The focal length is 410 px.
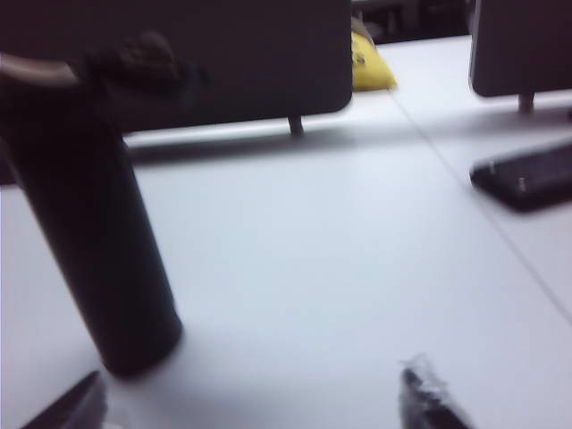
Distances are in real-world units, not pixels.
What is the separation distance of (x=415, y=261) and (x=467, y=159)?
246 millimetres

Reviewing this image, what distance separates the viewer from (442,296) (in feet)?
1.110

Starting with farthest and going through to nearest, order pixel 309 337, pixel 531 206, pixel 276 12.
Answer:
pixel 276 12, pixel 531 206, pixel 309 337

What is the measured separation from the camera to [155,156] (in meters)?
0.677

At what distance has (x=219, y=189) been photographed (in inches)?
21.60

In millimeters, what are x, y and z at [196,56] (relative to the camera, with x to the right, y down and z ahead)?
(-151, -249, 650)

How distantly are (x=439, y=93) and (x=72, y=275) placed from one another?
30.60 inches

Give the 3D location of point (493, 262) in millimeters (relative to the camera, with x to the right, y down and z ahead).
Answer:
(183, 44, 368)

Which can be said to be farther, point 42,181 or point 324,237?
point 324,237

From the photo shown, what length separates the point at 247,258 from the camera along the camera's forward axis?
1.338ft

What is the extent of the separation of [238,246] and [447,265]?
20.7cm

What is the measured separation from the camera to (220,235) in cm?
45.1

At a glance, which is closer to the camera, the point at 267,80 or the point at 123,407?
the point at 123,407

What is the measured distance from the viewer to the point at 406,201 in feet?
1.561

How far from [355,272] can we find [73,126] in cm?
25.6

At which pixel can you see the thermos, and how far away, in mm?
[90, 232], 250 mm

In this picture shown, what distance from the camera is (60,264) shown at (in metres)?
0.264

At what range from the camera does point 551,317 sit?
0.308 m
